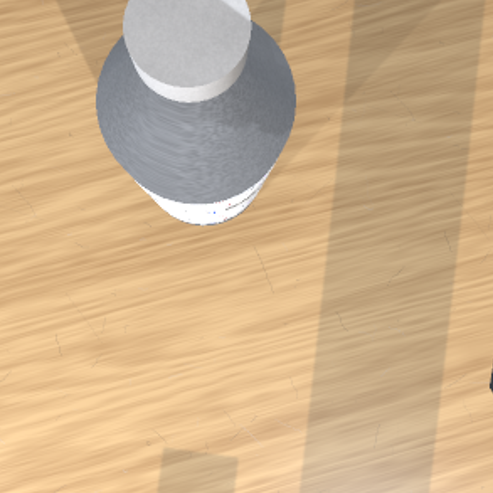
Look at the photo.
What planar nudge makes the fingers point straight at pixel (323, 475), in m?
0.054 m right and 0.196 m down.
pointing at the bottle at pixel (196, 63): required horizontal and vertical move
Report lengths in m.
Shift 0.007 m left and 0.043 m up.
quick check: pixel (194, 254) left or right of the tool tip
From what I can see, left.
